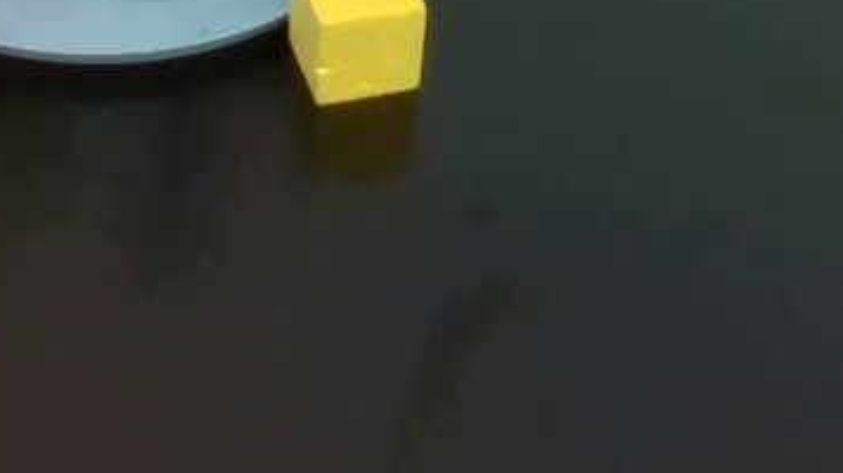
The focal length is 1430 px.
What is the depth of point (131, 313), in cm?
36.1
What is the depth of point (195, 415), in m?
0.344
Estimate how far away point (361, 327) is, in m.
0.371
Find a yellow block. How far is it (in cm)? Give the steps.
Location: (358, 22)
Opposite edges: (291, 34), (427, 14)
Size in the image = √((427 - 291)² + (34 - 14)²) = 137 px
Actual size ≈ 4.3 cm
Distance = focal length × actual size / size in the image = 1430 × 4.3 / 137 = 44.9 cm
